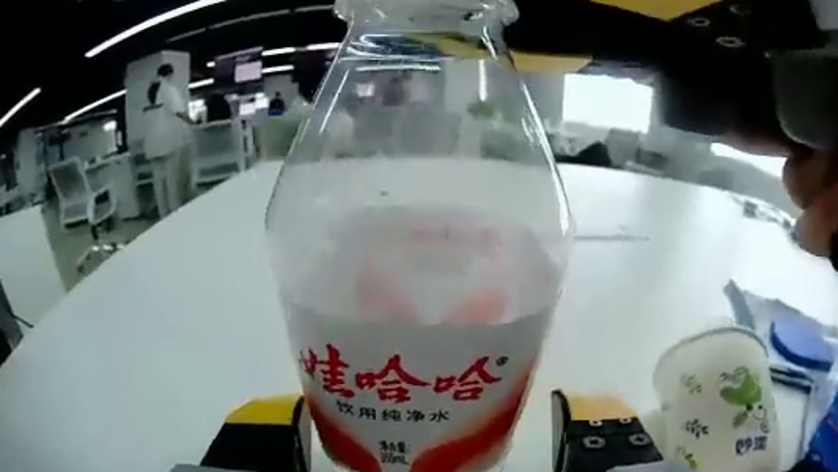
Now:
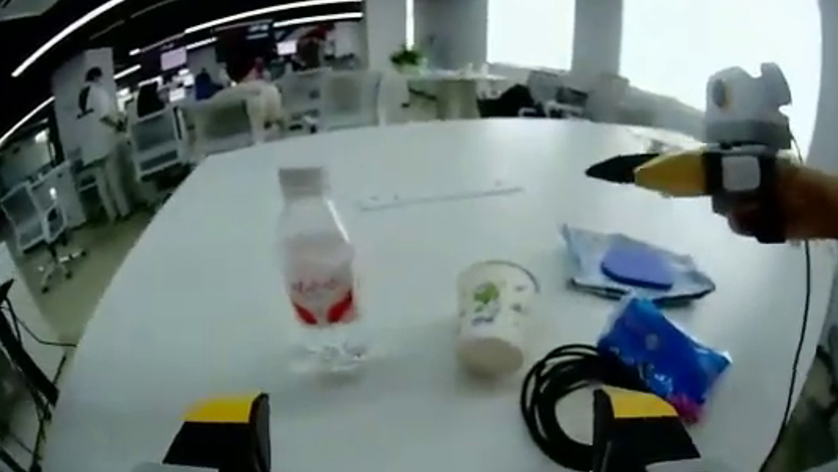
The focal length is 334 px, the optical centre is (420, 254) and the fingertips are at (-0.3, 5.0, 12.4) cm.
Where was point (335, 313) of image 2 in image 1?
[442, 464]
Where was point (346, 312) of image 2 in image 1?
[479, 455]
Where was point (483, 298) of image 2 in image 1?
[742, 398]
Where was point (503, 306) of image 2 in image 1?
[769, 416]
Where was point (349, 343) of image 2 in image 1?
out of view
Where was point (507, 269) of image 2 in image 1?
[752, 345]
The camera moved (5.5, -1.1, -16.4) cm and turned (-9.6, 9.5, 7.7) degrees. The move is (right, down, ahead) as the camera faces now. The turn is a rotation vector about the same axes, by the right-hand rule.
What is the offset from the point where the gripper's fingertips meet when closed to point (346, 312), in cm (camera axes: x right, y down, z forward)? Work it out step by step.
Same point in image 1: (479, 455)
Lens distortion: significant, but it mostly cancels in the depth
With the camera's turn undone = (479, 455) rotated by (9.6, -9.5, -7.7) degrees = (441, 377)
Parallax in x = 441 - 346 = 95 px
Pixels from centre = 441 - 420 = 21 px
Depth = (focal length * move right - pixels from centre * move ahead) / parallax = (334 * 5.5 - 21 * (-16.4)) / 95 = (1837 - (-344.4)) / 95 = 2181.4 / 95 = 23.0 cm
Right of the camera ~ -5.2 cm
Down from the camera ~ 4.1 cm
Offset = (right, down, depth) - fingertips = (-5.2, 4.1, 23.0) - (-0.3, 5.0, 12.4) = (-4.9, -0.9, 10.6) cm
Between the fingers? no
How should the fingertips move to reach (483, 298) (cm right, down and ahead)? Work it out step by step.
Same point in image 1: (742, 398)
Lens distortion: too large to triangulate
Depth ~ 26.4 cm
Right of the camera = (x - centre x) * depth / focal length = (483 - 420) * 26.4 / 334 = 5.0 cm
Down from the camera = (y - centre y) * depth / focal length = (298 - 254) * 26.4 / 334 = 3.5 cm
Offset = (right, down, depth) - fingertips = (5.0, 3.5, 26.4) - (-0.3, 5.0, 12.4) = (5.3, -1.5, 14.0) cm
Between the fingers? no
